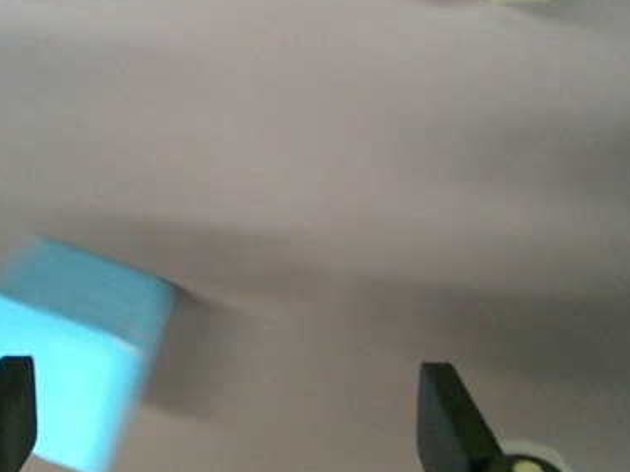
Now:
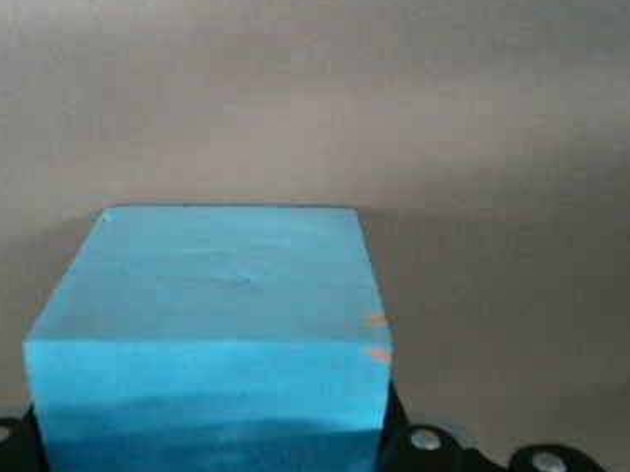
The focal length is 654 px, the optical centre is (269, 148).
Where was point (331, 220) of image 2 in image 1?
[155, 286]
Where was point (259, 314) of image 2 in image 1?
[87, 322]
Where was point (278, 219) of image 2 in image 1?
[127, 281]
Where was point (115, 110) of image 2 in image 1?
[62, 202]
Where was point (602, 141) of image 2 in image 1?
[315, 286]
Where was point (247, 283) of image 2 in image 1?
[91, 308]
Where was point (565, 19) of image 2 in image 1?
[304, 217]
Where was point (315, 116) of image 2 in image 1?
[164, 233]
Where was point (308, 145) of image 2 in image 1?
[157, 246]
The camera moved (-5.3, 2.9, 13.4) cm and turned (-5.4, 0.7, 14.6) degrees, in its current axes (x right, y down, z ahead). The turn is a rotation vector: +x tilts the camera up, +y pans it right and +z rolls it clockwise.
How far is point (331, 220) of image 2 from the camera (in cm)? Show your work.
Match in image 1: (155, 286)
Lens distortion: small
Corrected for the turn = (155, 286) rotated by (5.4, -0.7, -14.6) degrees = (179, 248)
Shift in x = 179 - 331 = -152 px
Pixels from centre = 179 - 269 = -90 px
Depth = (focal length * move right - pixels from centre * move ahead) / shift = (654 * (-5.3) - (-90) * 13.4) / (-152) = (-3466.2 - (-1206)) / (-152) = -2260.2 / (-152) = 14.9 cm
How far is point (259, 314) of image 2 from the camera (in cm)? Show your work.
Match in image 1: (87, 322)
Lens distortion: small
Corrected for the turn = (87, 322) rotated by (5.4, -0.7, -14.6) degrees = (124, 299)
Shift in x = 124 - 259 = -135 px
Pixels from centre = 124 - 269 = -145 px
Depth = (focal length * move right - pixels from centre * move ahead) / shift = (654 * (-5.3) - (-145) * 13.4) / (-135) = (-3466.2 - (-1943)) / (-135) = -1523.2 / (-135) = 11.3 cm
